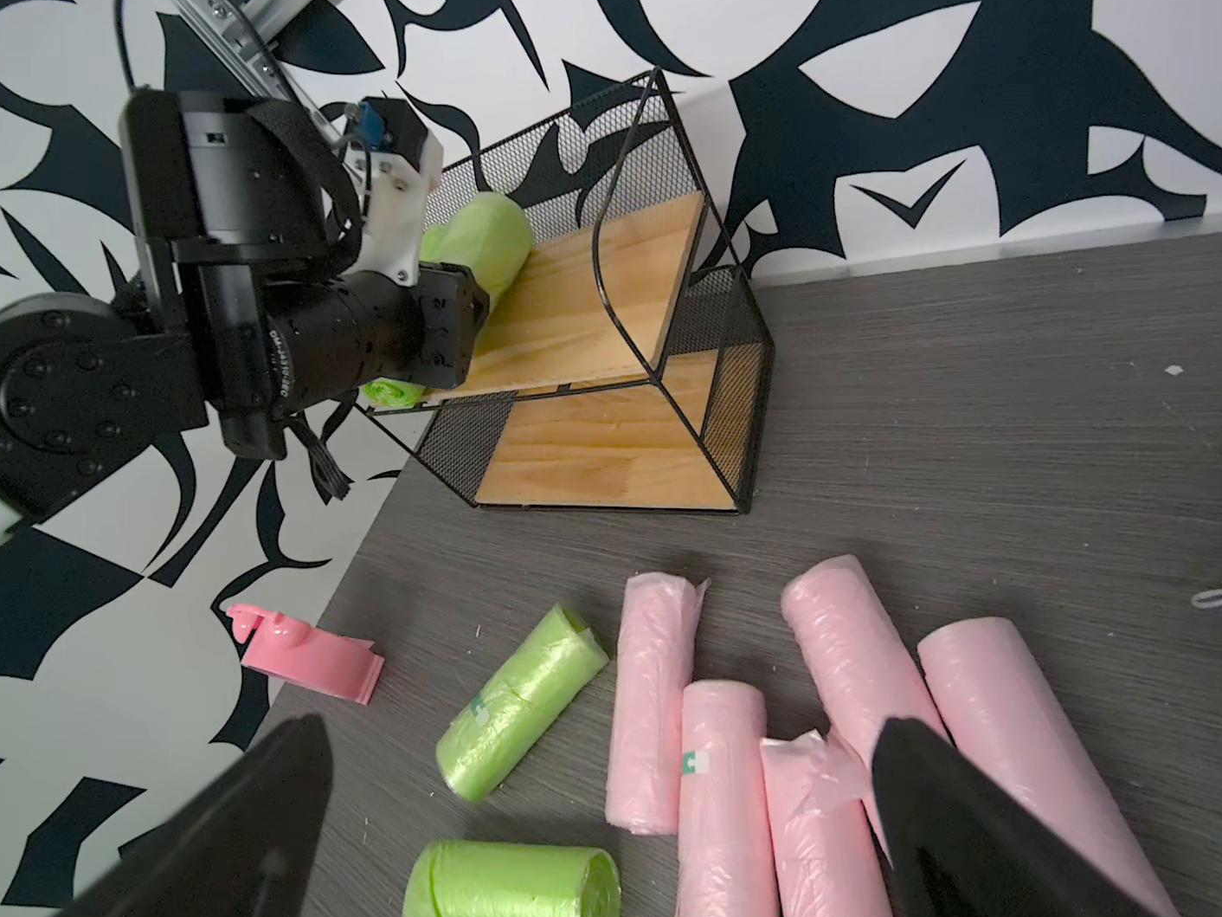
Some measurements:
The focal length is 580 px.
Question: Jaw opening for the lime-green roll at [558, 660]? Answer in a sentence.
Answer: From the image, the width of the lime-green roll at [558, 660] is estimated at 5.1 cm.

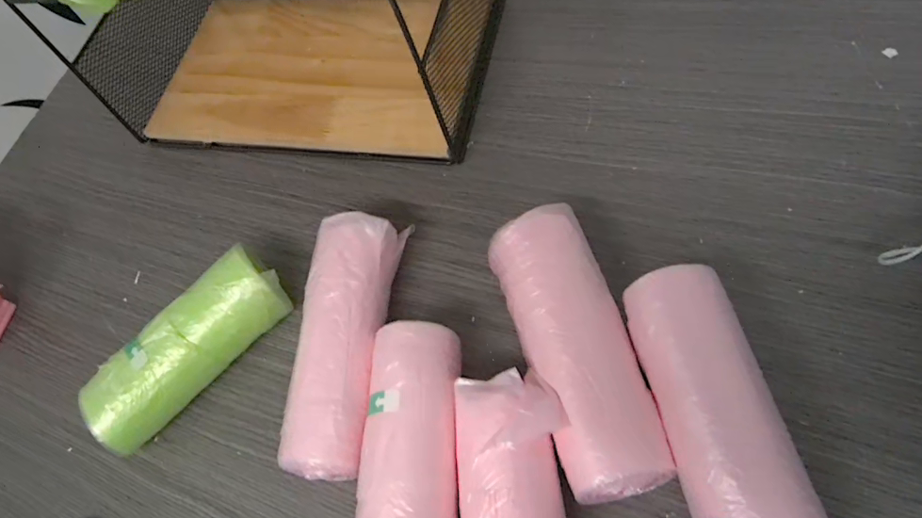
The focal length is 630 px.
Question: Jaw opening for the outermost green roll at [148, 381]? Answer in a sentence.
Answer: From the image, the width of the outermost green roll at [148, 381] is estimated at 5.1 cm.

